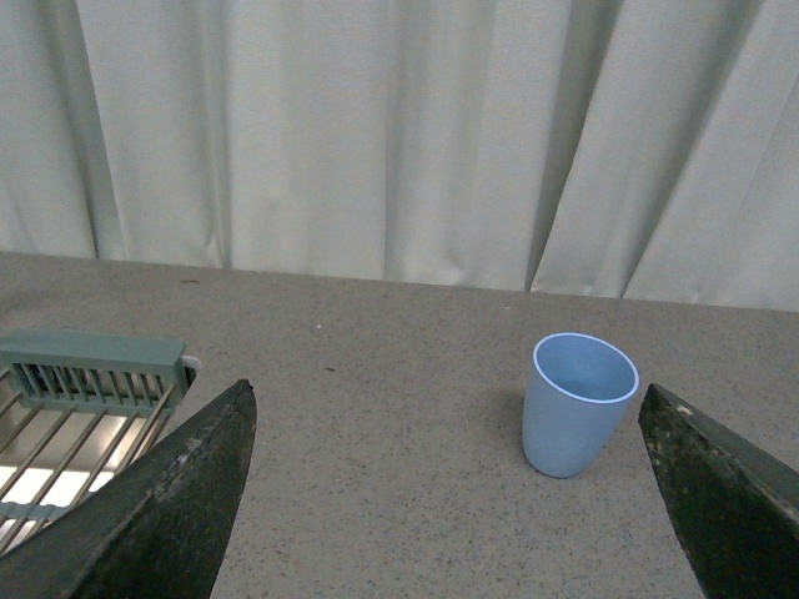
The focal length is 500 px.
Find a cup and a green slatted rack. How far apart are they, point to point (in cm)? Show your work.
Cup: at (578, 404), depth ≈ 35.2 cm
Green slatted rack: at (89, 373), depth ≈ 50.3 cm
Difference across the image ≈ 44.3 cm
Depth difference = 50.3 - 35.2 = 15.1 cm
Distance = √(difference across the image² + depth difference²) = √(44.3² + 15.1²) = 46.8 cm
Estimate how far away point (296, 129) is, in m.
0.561
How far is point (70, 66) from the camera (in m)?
0.549
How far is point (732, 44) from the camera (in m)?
0.498
